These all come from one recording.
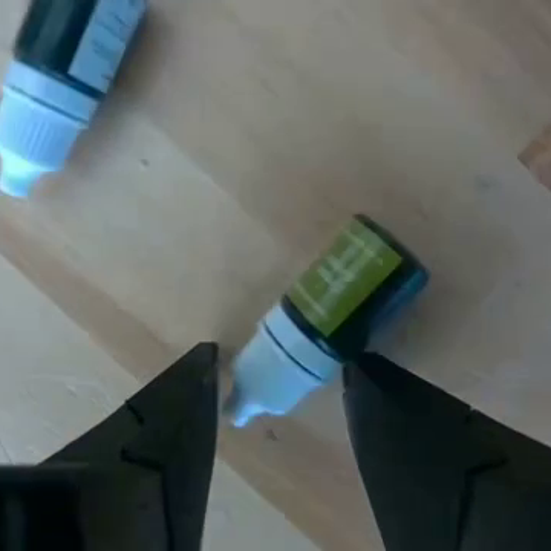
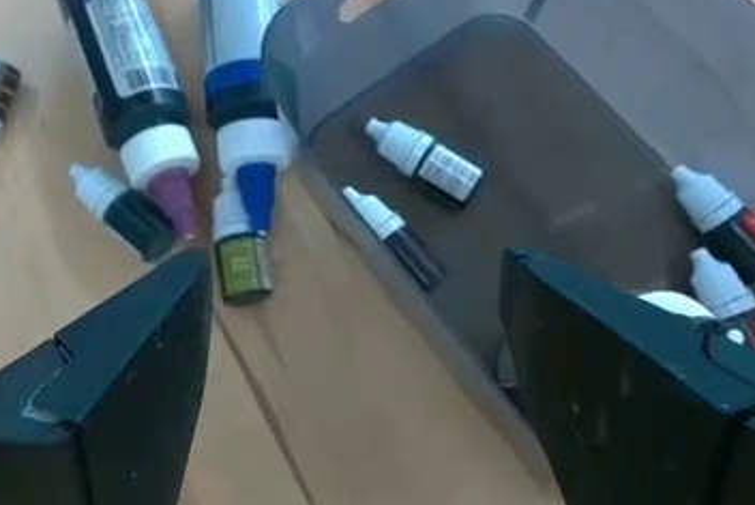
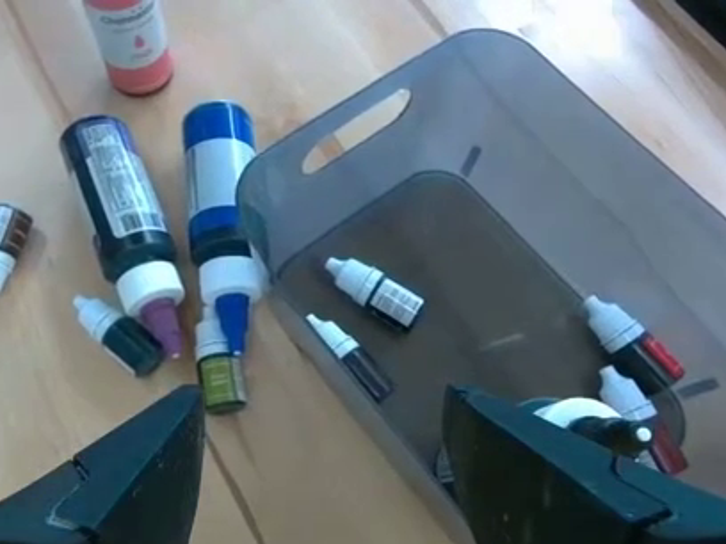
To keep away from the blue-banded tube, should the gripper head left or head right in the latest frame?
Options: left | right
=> right
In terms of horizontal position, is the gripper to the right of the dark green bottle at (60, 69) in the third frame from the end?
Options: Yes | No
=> Yes
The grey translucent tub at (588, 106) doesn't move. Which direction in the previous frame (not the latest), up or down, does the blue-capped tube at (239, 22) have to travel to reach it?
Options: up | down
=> down
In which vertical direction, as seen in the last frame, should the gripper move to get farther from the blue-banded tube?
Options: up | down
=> down
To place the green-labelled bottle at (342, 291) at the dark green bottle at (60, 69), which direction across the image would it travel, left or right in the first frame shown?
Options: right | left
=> left
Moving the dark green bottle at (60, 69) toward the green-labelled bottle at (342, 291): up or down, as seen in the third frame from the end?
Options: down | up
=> down
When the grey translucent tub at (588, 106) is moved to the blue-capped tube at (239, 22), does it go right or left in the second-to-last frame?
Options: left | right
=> left
